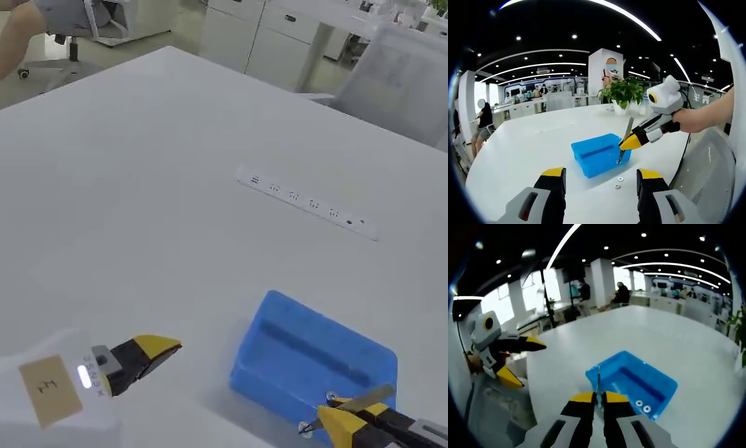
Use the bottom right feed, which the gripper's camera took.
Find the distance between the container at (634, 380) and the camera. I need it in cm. 22.6 centimetres
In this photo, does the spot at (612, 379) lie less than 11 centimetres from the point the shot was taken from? no
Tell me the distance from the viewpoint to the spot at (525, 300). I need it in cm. 263.8 centimetres
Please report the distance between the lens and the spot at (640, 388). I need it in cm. 20.4 centimetres
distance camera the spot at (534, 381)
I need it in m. 0.253 metres
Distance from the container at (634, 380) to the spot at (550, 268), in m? 4.269 metres
